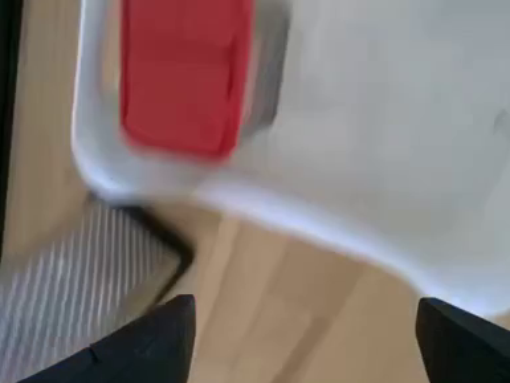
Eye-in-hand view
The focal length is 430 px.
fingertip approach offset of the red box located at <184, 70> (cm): 7
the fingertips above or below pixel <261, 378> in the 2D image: above
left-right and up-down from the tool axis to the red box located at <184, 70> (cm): 4 left, 6 up
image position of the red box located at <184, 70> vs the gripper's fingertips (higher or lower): higher
